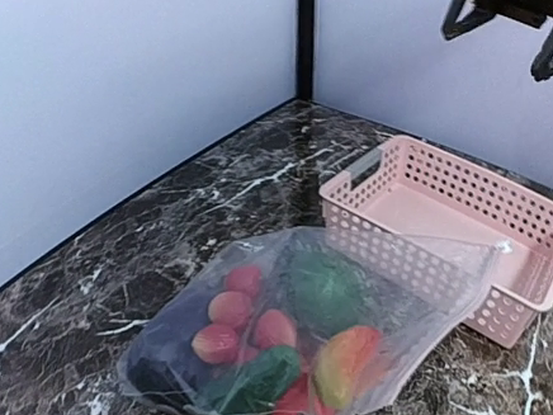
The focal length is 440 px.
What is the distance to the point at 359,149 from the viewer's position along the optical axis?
759mm

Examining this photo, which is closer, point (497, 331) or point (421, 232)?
point (497, 331)

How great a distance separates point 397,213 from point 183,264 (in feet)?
1.003

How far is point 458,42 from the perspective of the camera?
0.733m

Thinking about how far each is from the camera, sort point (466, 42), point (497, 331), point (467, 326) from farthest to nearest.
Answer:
point (466, 42) > point (467, 326) > point (497, 331)

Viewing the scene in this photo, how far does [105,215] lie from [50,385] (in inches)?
12.27

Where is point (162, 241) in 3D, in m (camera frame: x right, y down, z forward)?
(-0.153, 0.045, 0.573)

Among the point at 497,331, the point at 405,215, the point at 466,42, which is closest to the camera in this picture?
the point at 497,331

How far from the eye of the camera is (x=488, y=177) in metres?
0.552

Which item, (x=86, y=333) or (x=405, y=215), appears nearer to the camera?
(x=86, y=333)

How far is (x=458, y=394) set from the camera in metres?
0.384

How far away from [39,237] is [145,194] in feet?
0.581

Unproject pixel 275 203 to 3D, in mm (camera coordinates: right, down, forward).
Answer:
(-1, -5, 633)

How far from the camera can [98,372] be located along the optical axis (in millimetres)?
410

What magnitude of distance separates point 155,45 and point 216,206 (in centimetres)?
26.8

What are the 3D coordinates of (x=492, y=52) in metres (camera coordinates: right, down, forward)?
(0.394, -0.289, 0.699)

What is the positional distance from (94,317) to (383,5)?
2.458ft

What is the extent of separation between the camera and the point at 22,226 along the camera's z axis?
535 millimetres

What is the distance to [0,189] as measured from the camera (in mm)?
491

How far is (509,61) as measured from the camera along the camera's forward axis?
68.7 centimetres

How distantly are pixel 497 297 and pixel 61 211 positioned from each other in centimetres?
57.6

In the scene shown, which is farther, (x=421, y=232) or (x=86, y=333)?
(x=421, y=232)

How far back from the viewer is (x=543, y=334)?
0.433 metres
